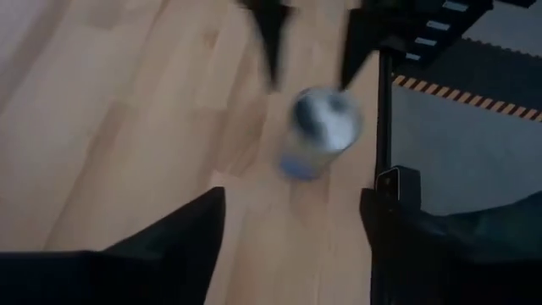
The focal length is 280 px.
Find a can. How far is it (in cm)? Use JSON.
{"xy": [324, 123], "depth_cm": 24.8}
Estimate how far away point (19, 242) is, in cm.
26.6
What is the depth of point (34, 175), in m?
0.290
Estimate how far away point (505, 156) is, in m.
1.557
